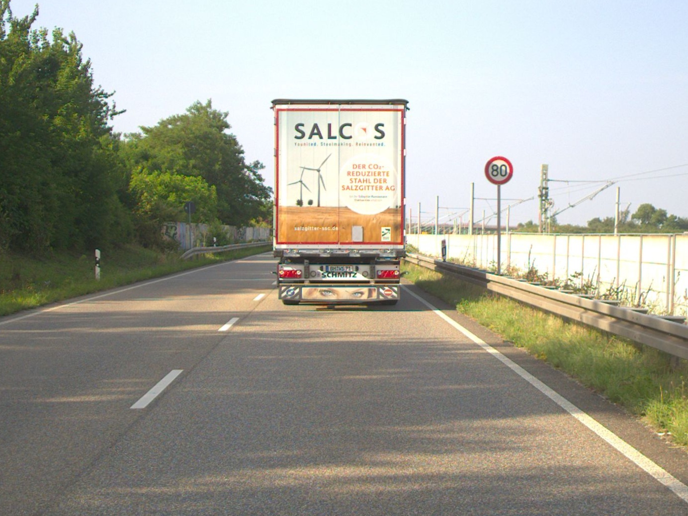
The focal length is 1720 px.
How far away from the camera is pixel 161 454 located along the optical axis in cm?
1186

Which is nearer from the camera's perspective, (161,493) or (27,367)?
(161,493)

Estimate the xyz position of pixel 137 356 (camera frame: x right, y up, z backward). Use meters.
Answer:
(-2.57, -1.22, -21.35)

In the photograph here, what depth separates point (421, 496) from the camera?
10128 millimetres

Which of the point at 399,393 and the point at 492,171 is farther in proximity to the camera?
the point at 492,171

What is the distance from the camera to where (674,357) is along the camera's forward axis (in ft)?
52.1

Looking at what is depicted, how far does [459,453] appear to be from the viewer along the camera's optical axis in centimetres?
1222

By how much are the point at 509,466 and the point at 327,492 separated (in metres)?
1.82

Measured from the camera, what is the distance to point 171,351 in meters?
22.4

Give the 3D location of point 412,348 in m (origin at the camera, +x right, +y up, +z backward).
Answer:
(0.93, -1.22, -23.32)

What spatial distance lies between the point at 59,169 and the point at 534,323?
105ft

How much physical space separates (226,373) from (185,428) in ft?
17.4

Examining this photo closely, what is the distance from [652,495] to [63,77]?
59.0 metres

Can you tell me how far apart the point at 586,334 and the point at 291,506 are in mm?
14207

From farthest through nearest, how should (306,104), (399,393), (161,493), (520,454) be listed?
1. (306,104)
2. (399,393)
3. (520,454)
4. (161,493)

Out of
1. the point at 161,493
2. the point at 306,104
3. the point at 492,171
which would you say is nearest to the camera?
the point at 161,493

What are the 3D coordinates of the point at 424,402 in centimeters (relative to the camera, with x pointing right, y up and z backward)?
(74, -132, -1576)

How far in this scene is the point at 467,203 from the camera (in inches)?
1268

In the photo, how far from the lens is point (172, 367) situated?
1937 cm

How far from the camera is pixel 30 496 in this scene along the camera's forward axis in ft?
32.6

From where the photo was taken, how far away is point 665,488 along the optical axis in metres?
10.6

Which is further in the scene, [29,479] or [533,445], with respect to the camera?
[533,445]

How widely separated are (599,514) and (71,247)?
5665 cm
